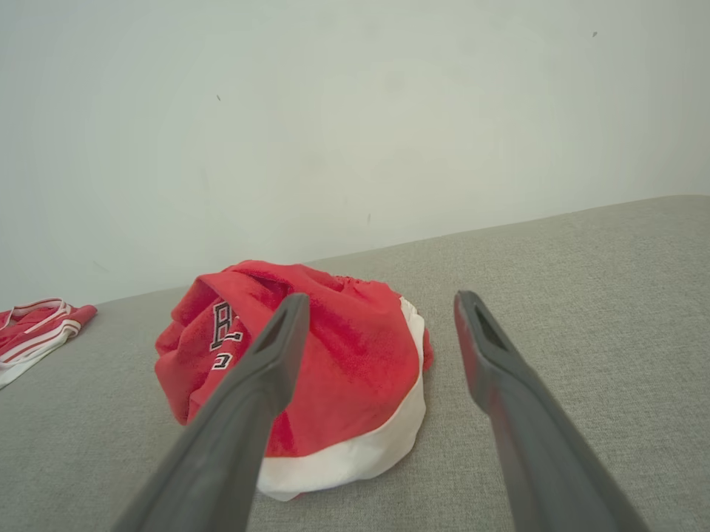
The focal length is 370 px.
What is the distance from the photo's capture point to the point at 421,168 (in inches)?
24.23

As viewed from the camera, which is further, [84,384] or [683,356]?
[84,384]

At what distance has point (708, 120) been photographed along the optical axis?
49.9cm

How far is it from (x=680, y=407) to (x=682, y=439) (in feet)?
0.070

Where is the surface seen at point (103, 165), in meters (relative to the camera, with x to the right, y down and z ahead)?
(-0.464, -0.184, 0.726)

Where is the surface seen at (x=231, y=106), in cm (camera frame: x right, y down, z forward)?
(-19.9, -26.2, 63.6)

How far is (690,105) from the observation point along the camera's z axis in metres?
0.498

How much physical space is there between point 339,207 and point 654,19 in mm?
545

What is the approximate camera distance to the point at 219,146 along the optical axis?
668 millimetres

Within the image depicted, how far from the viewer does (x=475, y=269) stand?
0.364m

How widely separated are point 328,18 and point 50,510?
2.101 feet

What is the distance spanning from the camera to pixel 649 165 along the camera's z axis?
54.1 cm

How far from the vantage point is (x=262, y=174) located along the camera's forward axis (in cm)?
67.3

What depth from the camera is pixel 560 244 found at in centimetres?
36.5

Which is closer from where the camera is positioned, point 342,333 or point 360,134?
point 342,333

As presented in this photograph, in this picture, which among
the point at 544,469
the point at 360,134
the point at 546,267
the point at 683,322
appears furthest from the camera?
the point at 360,134

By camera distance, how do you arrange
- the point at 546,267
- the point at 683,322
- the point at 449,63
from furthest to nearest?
1. the point at 449,63
2. the point at 546,267
3. the point at 683,322

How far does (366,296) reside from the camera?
0.757 feet

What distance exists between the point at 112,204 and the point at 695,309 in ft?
2.949

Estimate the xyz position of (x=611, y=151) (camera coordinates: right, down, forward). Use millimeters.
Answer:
(410, -185, 546)

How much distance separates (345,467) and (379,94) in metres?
0.550

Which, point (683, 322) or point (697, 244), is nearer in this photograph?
point (683, 322)

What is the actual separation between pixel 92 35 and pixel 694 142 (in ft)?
3.208
